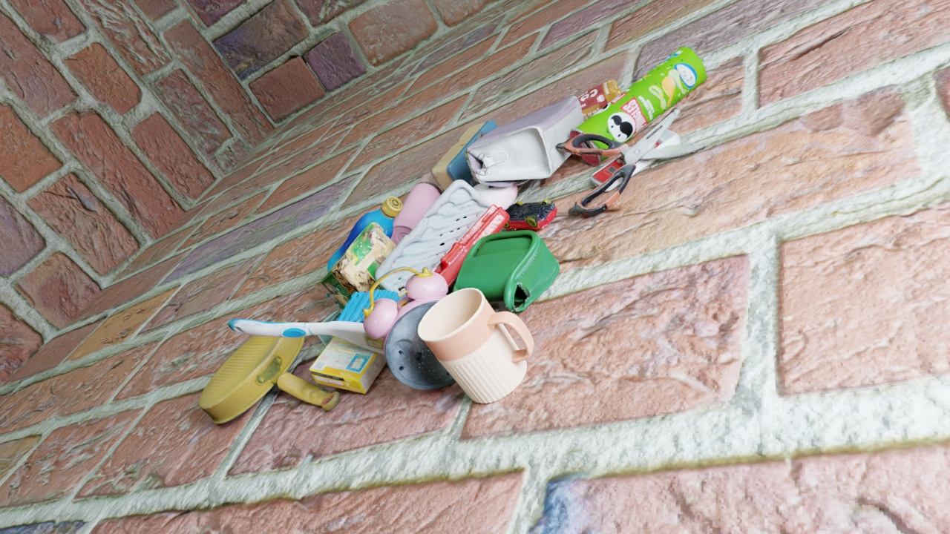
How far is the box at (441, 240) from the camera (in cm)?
99.6
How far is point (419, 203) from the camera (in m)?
1.245
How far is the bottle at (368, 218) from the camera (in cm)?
118.5
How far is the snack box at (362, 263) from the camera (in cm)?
112.5
